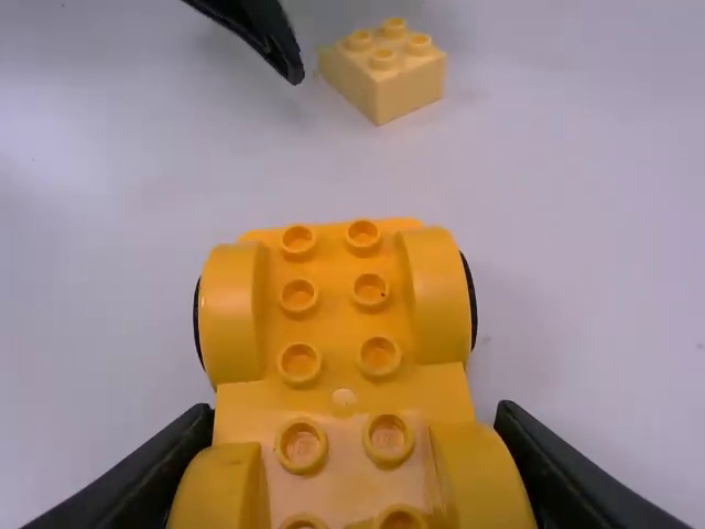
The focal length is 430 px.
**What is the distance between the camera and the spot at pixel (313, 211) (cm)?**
14.5 cm

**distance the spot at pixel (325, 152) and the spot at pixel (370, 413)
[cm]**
10.7 cm

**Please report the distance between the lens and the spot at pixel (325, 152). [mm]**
162 mm

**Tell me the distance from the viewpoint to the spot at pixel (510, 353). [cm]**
11.1 cm

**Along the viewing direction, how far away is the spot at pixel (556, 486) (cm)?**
6.6 cm

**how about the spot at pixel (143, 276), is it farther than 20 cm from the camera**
No

